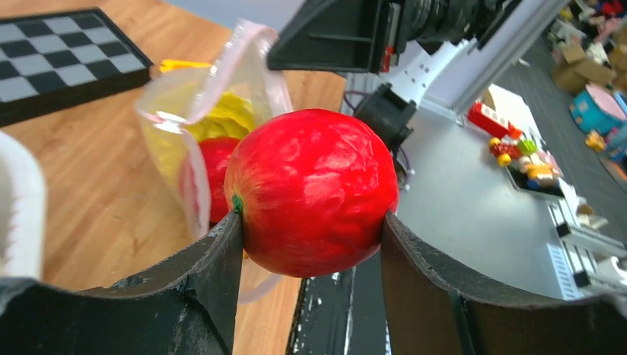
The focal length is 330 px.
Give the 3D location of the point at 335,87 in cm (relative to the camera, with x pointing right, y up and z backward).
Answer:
(4.7, 19.2, -70.8)

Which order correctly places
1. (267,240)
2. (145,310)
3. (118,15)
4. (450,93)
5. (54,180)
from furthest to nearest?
(450,93) → (118,15) → (54,180) → (267,240) → (145,310)

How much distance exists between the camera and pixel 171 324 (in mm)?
61

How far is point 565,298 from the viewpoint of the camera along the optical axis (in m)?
0.571

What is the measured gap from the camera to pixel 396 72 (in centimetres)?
52.0

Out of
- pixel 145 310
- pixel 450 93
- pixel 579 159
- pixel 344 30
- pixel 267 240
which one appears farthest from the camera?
pixel 579 159

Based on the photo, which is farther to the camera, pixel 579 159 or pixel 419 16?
pixel 579 159

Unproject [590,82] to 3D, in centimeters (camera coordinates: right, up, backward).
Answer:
(315.4, 108.1, -366.4)

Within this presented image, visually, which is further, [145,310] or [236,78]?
[236,78]

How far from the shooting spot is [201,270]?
8.2 centimetres

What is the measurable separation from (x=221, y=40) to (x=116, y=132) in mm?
313

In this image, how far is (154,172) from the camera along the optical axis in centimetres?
45.1

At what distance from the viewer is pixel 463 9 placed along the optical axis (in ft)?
0.931

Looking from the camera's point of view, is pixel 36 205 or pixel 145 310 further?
pixel 36 205

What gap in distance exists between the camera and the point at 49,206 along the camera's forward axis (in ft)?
1.249

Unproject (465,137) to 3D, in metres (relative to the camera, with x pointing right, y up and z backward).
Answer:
(0.358, 0.094, -0.767)

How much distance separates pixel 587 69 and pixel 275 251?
15.749 feet

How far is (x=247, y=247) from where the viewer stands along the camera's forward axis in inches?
4.98

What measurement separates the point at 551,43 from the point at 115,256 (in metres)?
5.376

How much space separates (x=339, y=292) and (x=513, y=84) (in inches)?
147.73

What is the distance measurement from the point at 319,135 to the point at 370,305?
0.370 m

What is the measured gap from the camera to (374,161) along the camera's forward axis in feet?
0.432

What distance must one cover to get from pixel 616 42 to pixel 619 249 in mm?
4418
